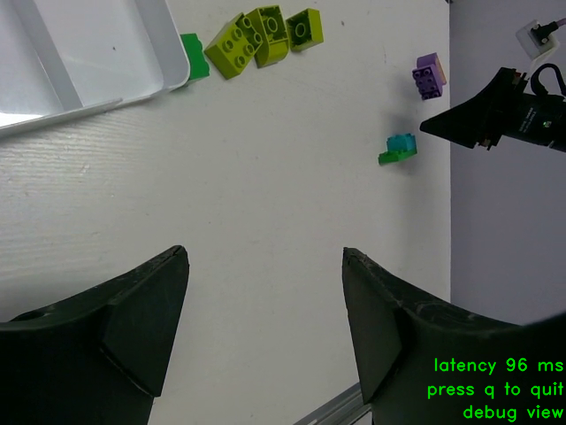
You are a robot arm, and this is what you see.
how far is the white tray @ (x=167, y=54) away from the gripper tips approx. 0.19 m
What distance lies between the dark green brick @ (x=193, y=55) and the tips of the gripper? approx. 0.18 m
